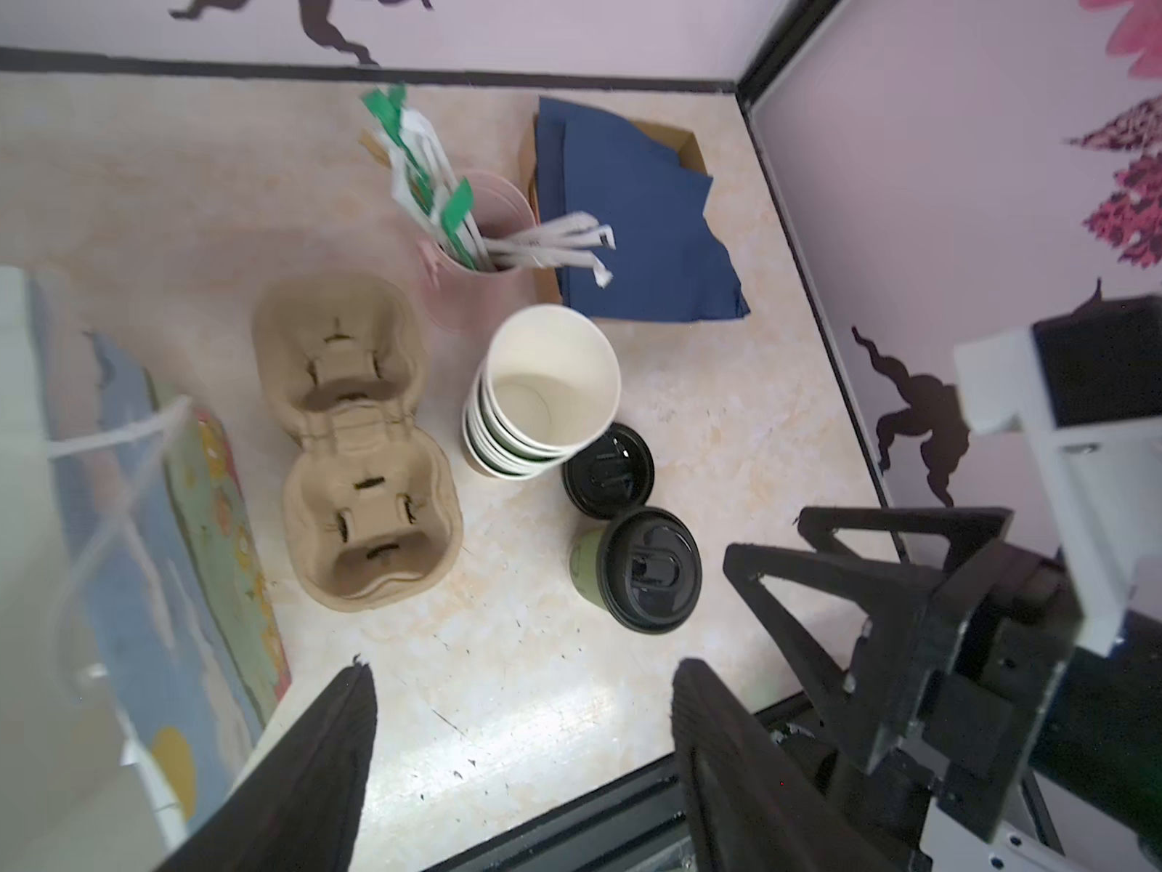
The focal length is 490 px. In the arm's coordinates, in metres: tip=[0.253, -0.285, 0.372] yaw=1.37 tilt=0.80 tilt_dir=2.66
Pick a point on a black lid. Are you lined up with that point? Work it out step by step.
Black lid: at (606, 477)
Where the gripper would land if it went straight down: (404, 603)
Gap right in the image ≈ 0.190 m
Gap up in the image ≈ 0.109 m
Image right, in the arm's axes = (cos(yaw), sin(yaw)) = (cos(1.37), sin(1.37)) = (0.199, 0.980)
Image up, in the arm's axes = (-sin(yaw), cos(yaw)) = (-0.980, 0.199)
Move = gap right × image right + gap up × image up = 0.190 × (0.199, 0.980) + 0.109 × (-0.980, 0.199) = (-0.069, 0.208) m
New position = tip + move = (0.253, -0.285) + (-0.069, 0.208) = (0.184, -0.077) m
Length of the move = √((-0.069)² + 0.208²) = 0.219 m
Lined up (within 0.02 m)? 0.219 ≥ 0.02, so no
